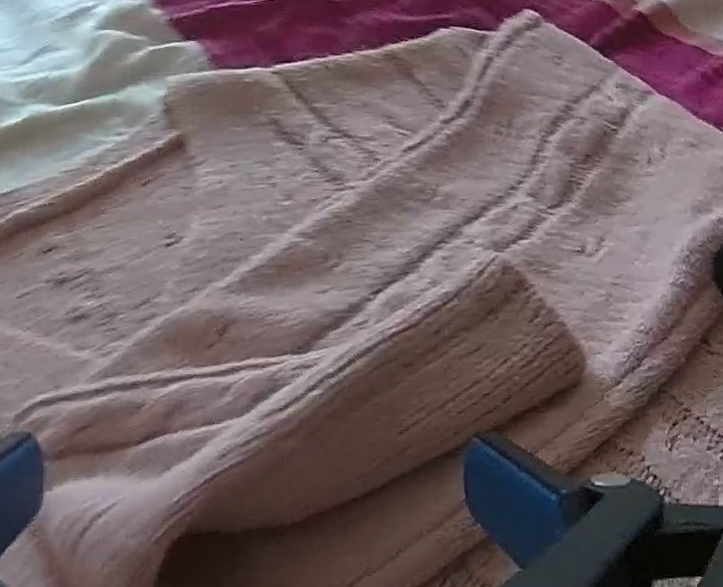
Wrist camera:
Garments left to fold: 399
1. How far back from the lens is point (198,11)?
14.9 in
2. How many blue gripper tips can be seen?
Two blue tips.
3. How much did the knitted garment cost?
I can't tell its price from the photo.
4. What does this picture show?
A dusty-pink knitted garment lies partly folded on a white and magenta cloth, with a gripper's blue tips at the lower edge.
5. How far from the camera would you say the dusty-pink knitted sweater near (274,206) is?
10.6 in
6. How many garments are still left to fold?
399 garments.
7. the depth at point (32,57)?
15.3 in
